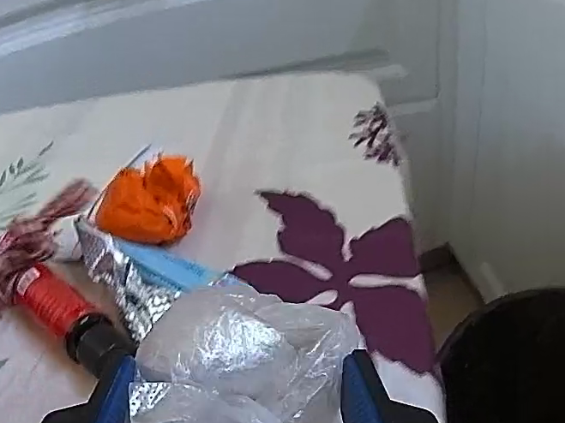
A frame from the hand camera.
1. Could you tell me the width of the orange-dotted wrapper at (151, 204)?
Approximately 4 centimeters.
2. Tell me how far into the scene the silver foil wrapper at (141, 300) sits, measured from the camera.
Its depth is about 21 centimeters.
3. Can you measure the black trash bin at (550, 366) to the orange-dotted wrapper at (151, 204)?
Around 41 centimeters, point to point.
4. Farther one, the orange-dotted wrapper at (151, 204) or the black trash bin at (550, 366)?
Farther: the black trash bin
